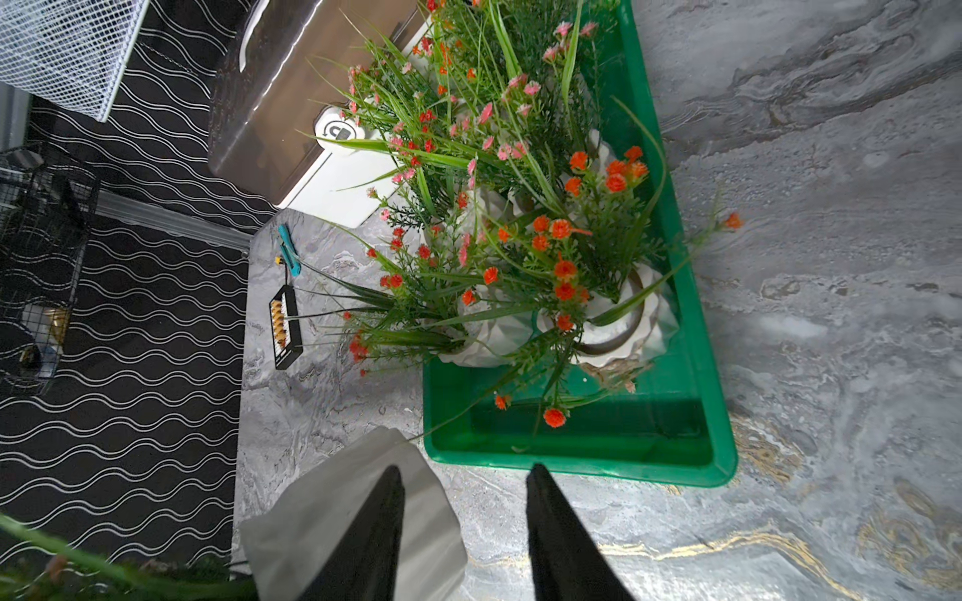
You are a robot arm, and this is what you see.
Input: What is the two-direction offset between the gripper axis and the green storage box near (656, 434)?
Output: right: 14.9 centimeters, then down: 12.5 centimeters
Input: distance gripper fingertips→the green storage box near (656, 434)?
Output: 23.5 centimeters
